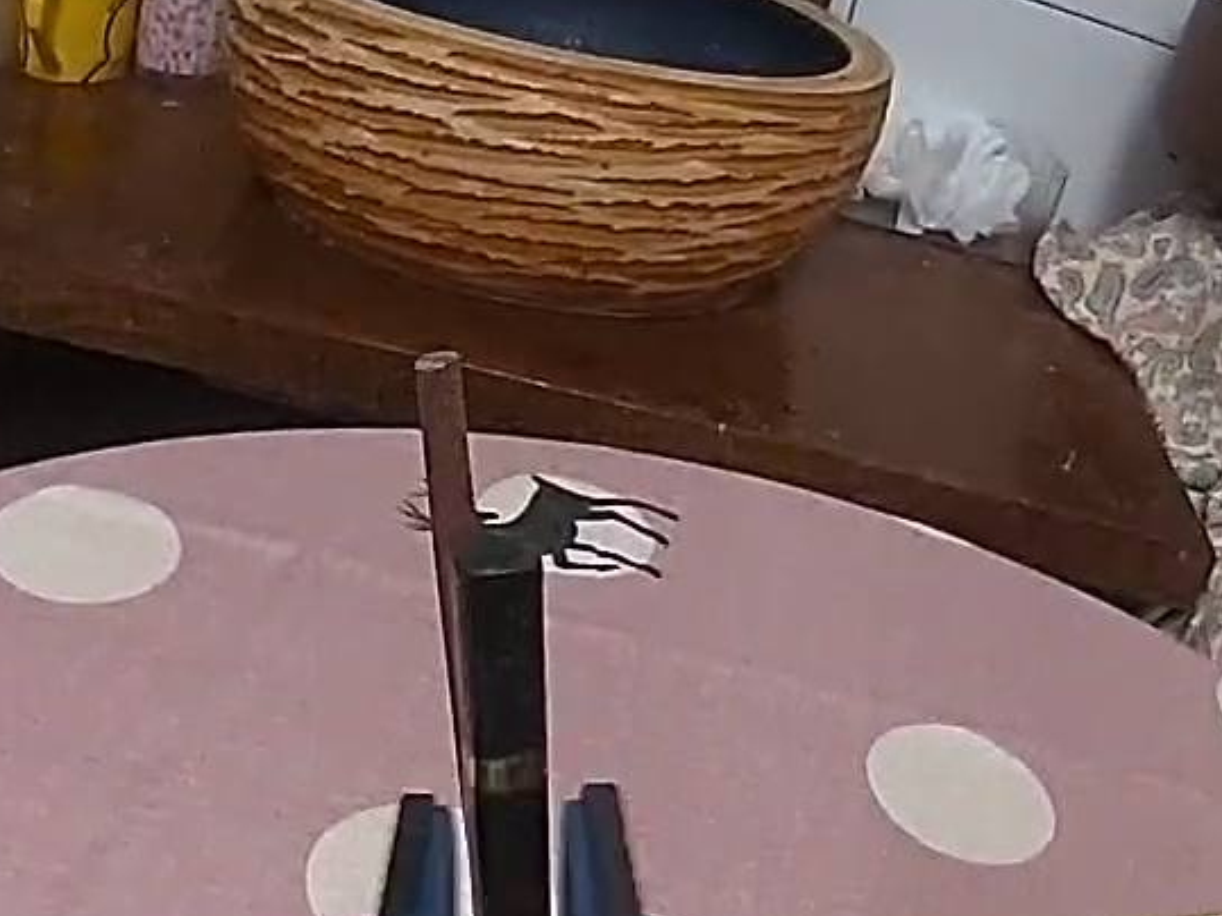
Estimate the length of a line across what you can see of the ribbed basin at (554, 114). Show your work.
True size: about 33.7 cm
Opposite edges: (225, 59), (860, 178)
Size in the image = sqrt((860 - 225)^2 + (178 - 59)^2) = 646 px
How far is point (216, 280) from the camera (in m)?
0.674
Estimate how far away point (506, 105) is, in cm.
61.7
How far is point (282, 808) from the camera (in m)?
0.395
